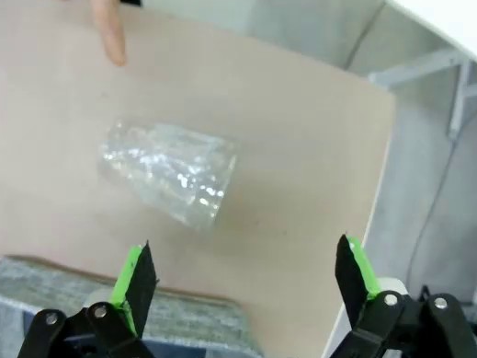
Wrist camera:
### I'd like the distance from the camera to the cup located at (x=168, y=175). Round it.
32 cm.

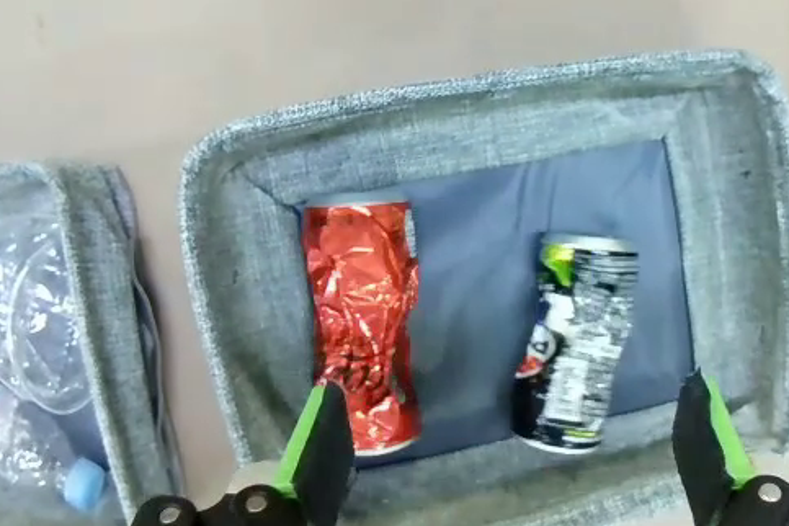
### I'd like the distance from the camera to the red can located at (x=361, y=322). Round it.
28 cm.

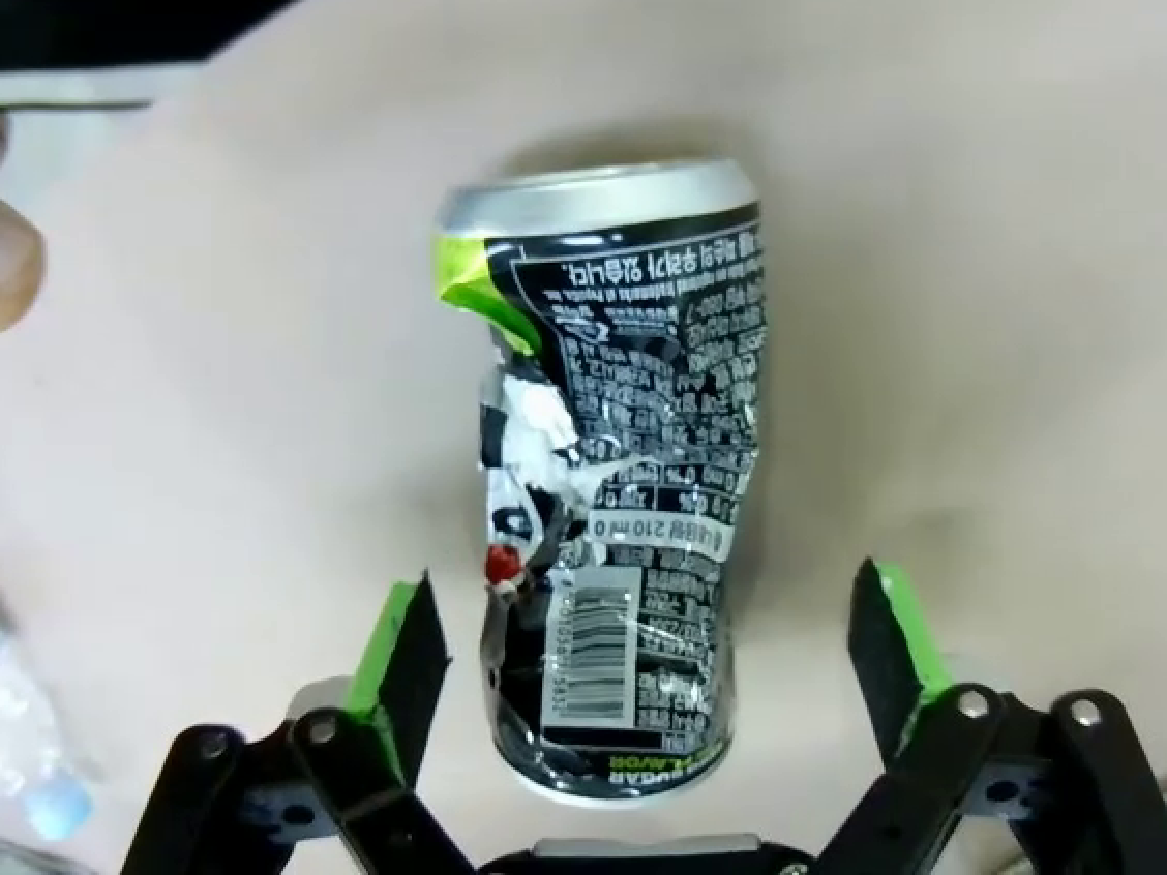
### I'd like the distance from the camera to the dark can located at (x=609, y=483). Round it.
11 cm.

